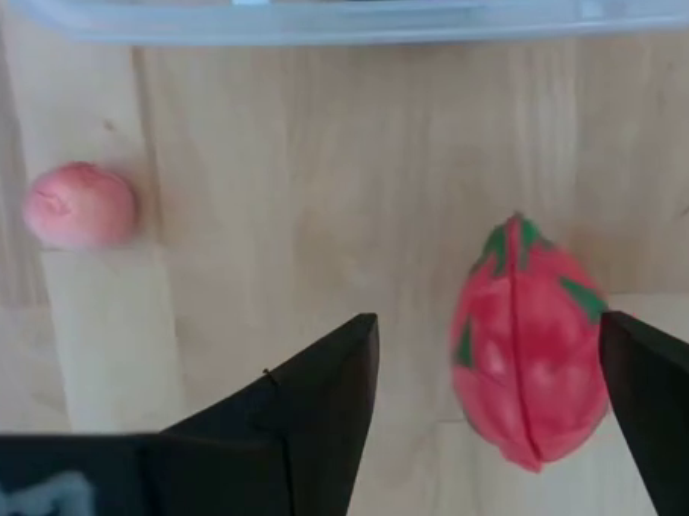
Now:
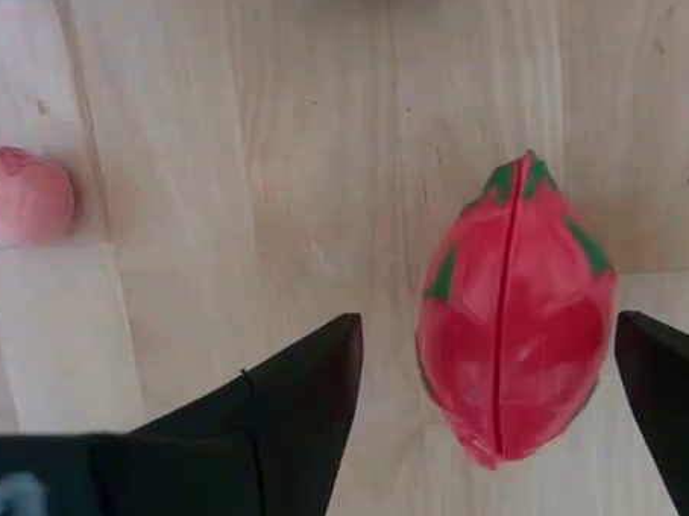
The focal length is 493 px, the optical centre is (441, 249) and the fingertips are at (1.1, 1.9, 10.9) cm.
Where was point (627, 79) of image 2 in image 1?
[632, 122]
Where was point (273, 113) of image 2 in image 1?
[318, 141]
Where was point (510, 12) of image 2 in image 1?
[533, 65]
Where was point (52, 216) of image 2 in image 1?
[118, 223]
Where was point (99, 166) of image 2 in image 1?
[157, 179]
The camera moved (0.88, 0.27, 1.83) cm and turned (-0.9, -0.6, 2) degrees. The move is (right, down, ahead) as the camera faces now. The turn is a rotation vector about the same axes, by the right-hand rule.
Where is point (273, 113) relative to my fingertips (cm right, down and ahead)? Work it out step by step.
Same point in image 1: (318, 141)
Lens distortion: small
With the camera's turn undone = (318, 141) rotated by (0.9, 0.6, -2) degrees = (319, 137)
Parallax in x = 319 - 273 = 46 px
Pixels from centre = 319 - 441 = -122 px
Depth = (focal length × move right - pixels from centre × move ahead) / parallax = (493 × 0.88 - (-122) × 1.83) / 46 = (433.84 - (-223.26)) / 46 = 657.1 / 46 = 14.3 cm
Right of the camera = (x - centre x) × depth / focal length = (273 - 441) × 14.3 / 493 = -4.9 cm
Down from the camera = (y - centre y) × depth / focal length = (113 - 249) × 14.3 / 493 = -3.9 cm
From the fingertips = (right, down, depth) - fingertips = (-4.9, -3.9, 14.3) - (1.1, 1.9, 10.9) = (-6.0, -5.8, 3.4) cm
Between the fingers? no
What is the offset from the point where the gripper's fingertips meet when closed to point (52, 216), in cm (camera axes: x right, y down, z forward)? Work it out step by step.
Same point in image 1: (118, 223)
Lens distortion: small
With the camera's turn undone = (118, 223) rotated by (0.9, 0.6, -2) degrees = (124, 227)
Parallax in x = 124 - 52 = 72 px
Pixels from centre = 124 - 441 = -317 px
Depth = (focal length × move right - pixels from centre × move ahead) / parallax = (493 × 0.88 - (-317) × 1.83) / 72 = (433.84 - (-580.11)) / 72 = 1013.95 / 72 = 14.1 cm
Right of the camera ≈ -11.3 cm
Down from the camera ≈ -0.9 cm
From the fingertips = (right, down, depth) - fingertips = (-11.3, -0.9, 14.1) - (1.1, 1.9, 10.9) = (-12.4, -2.8, 3.2) cm
Between the fingers? no
